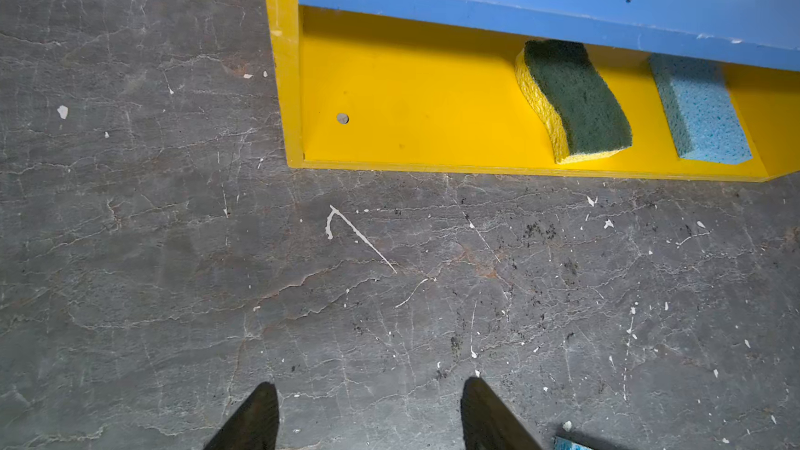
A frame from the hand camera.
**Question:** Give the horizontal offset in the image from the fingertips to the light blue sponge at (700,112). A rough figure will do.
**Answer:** 332 mm right

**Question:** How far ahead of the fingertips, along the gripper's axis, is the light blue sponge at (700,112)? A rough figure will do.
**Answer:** 264 mm

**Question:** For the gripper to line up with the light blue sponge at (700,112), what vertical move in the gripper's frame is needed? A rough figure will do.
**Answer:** 45 mm up

